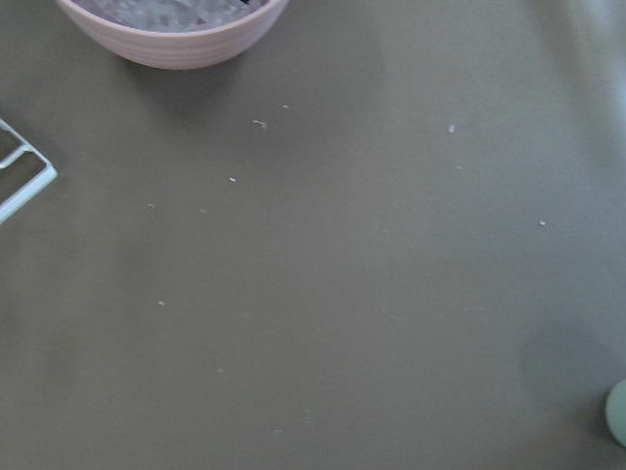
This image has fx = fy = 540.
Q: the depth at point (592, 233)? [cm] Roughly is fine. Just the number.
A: 46
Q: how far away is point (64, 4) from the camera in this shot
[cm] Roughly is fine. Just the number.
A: 34
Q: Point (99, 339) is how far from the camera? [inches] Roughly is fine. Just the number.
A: 14
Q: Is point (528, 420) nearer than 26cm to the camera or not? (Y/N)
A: N
